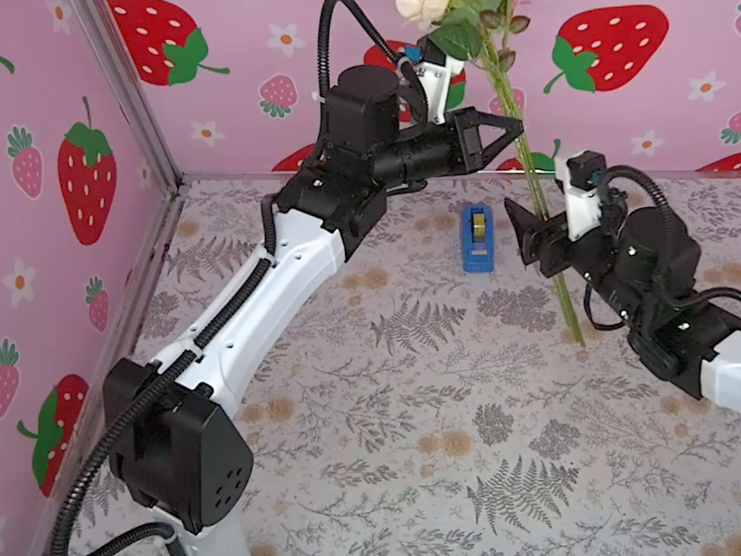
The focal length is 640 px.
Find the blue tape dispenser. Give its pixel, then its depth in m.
(479, 222), 1.085 m
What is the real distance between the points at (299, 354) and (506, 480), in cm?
36.4
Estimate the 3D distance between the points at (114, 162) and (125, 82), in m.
0.134
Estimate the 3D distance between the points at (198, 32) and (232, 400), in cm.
75.0
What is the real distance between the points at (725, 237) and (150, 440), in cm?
99.3
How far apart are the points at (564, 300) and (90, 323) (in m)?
0.734
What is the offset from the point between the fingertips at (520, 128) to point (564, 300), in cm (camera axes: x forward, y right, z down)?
8.0, 6.4, 20.0
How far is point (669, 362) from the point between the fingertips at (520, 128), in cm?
29.4
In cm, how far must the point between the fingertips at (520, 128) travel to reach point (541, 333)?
41.4
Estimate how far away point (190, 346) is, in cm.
47.0
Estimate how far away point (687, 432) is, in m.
0.913
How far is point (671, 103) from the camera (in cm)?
115.4
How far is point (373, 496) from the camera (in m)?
0.856
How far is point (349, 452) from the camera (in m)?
0.899
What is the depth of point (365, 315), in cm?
103.9
